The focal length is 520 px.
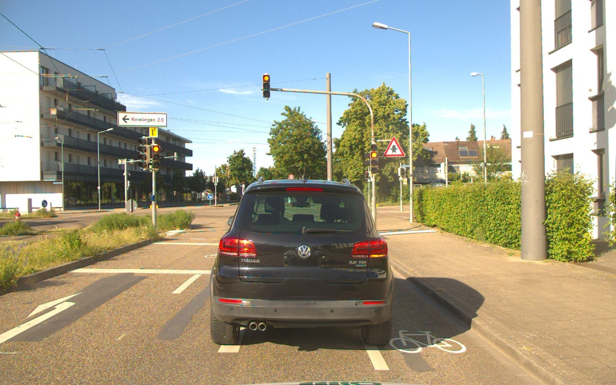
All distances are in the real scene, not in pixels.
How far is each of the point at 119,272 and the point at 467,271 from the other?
6557 mm

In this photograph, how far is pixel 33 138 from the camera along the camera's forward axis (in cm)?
5547

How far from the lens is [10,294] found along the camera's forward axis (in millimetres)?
7725

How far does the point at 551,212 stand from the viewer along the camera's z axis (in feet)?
35.7

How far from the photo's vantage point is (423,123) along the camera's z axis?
51.1 meters

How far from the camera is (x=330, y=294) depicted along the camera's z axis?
4544 mm

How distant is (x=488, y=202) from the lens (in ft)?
46.7

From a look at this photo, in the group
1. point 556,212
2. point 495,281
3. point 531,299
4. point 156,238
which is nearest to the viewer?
point 531,299

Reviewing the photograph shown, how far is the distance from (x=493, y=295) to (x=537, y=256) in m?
4.09

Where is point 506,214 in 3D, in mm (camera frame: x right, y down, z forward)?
(4814, 604, 12890)

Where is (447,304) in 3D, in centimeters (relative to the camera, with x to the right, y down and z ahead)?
(186, 151, 716)

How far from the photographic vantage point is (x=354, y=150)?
4997cm

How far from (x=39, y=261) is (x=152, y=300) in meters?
4.29

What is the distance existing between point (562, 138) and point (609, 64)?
3107mm

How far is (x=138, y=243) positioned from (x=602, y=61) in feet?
47.2

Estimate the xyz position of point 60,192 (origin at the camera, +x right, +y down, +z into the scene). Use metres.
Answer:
(-27.91, 0.36, 57.32)

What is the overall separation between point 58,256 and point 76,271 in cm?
88

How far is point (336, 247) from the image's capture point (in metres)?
4.64

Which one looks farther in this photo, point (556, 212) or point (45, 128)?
point (45, 128)

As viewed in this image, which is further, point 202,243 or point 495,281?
point 202,243

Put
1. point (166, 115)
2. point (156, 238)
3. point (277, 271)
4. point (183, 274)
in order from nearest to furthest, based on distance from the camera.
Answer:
point (277, 271) → point (183, 274) → point (156, 238) → point (166, 115)

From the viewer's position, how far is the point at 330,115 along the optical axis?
5176 centimetres
